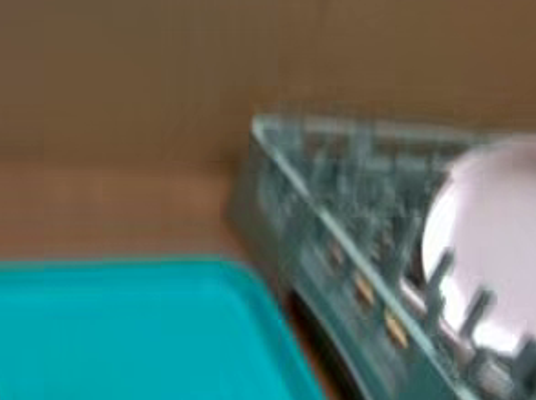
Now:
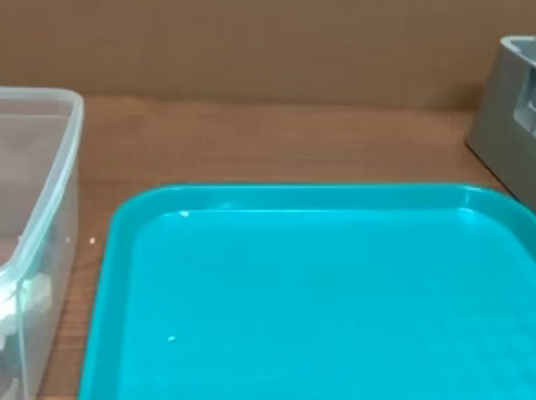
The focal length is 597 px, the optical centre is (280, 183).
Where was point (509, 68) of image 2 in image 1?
[256, 152]
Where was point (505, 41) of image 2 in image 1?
[255, 127]
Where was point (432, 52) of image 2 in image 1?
[199, 123]
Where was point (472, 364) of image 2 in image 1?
out of view
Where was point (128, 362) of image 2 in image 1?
out of view
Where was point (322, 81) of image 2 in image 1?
[96, 144]
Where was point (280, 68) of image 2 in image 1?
[54, 131]
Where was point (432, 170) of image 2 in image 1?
[188, 240]
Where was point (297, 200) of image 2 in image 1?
[56, 279]
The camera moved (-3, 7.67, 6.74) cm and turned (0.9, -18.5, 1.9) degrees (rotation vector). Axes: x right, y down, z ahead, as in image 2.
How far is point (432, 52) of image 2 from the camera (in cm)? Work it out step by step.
Match in image 1: (199, 123)
Lens distortion: small
Corrected for the turn = (199, 123) rotated by (-0.9, 18.5, -1.9) degrees = (392, 132)
Disparity in y = 132 − 52 = 80 px
Pixels from centre = 132 − 183 = -51 px
Depth = (focal length × move down − pixels from centre × move ahead) / disparity = (597 × 7.67 − (-51) × 6.74) / 80 = (4578.99 − (-343.74)) / 80 = 4922.73 / 80 = 61.5 cm
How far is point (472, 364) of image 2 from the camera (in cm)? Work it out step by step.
Match in image 1: out of view, so can't triangulate
Depth ≈ 32.5 cm
